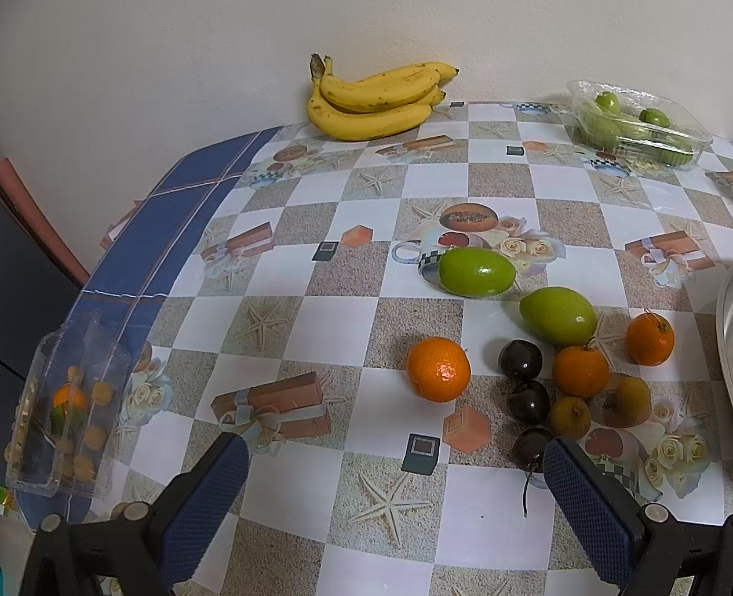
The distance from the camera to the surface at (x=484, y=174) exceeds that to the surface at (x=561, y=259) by 85 millimeters.
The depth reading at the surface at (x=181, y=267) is 388 millimeters.
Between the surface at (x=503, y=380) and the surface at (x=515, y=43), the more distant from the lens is the surface at (x=515, y=43).
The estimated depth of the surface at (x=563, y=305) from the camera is 202 millimeters.
